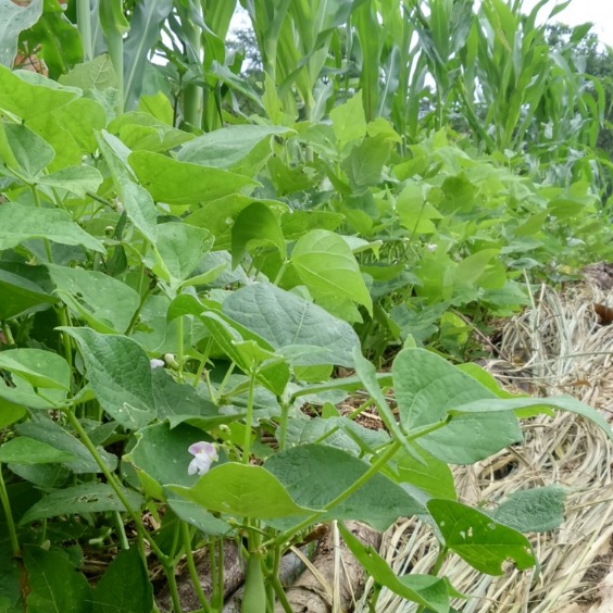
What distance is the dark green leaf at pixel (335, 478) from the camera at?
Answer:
Maybe 602 mm.
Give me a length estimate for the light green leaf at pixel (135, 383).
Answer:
102 mm.
